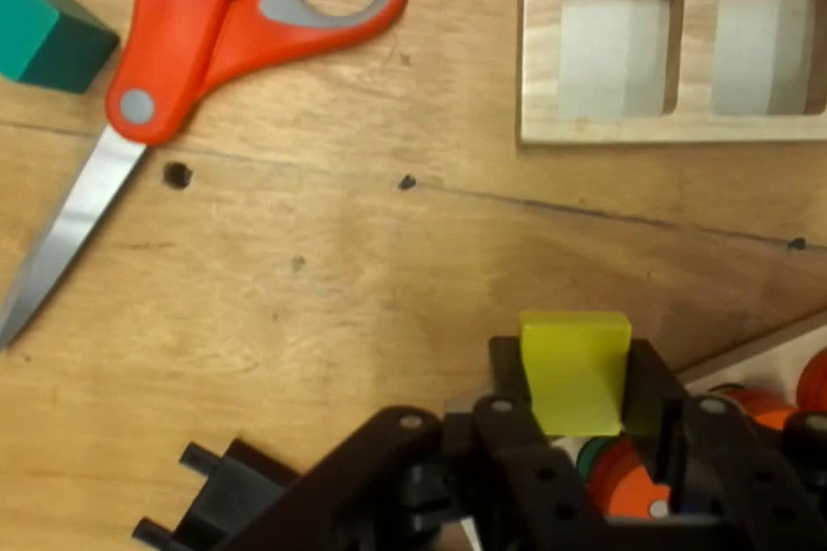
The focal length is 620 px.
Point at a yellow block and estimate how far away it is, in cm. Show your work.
Location: (576, 342)
Edge pixels: (574, 435), (575, 311)
Size in the image = sqrt((575 - 574)^2 + (435 - 311)^2) = 124 px
Physical size: about 3.3 cm
Distance = focal length * physical size / size in the image = 620 * 3.3 / 124 = 16.5 cm
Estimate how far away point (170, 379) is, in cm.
22.0
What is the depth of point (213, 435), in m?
0.226
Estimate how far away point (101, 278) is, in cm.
21.2
